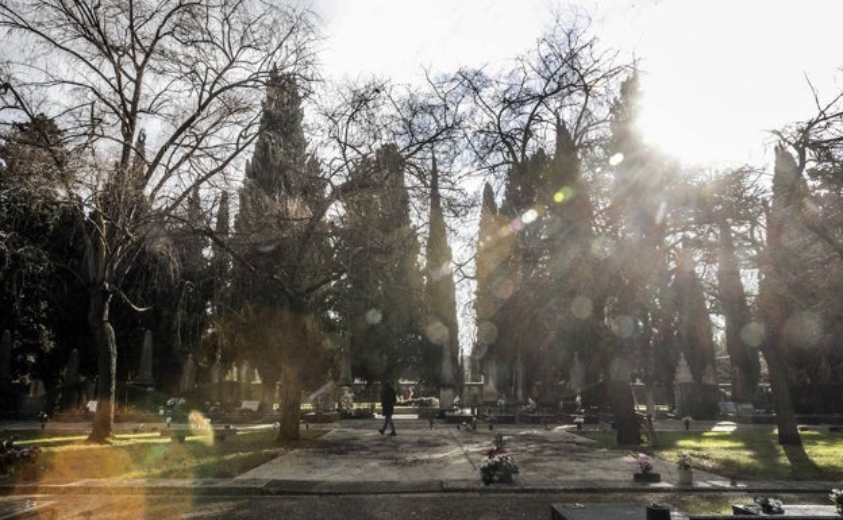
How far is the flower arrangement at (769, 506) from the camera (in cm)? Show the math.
Edges: (755, 502), (783, 505)
Real size ~ 26.7 cm
Size in pixels = sqrt((783 - 755)**2 + (505 - 502)**2) = 28 px
Focal length ~ 600 px
Depth = focal length * real size / size in pixels = 600 * 26.7 / 28 = 572.1 cm
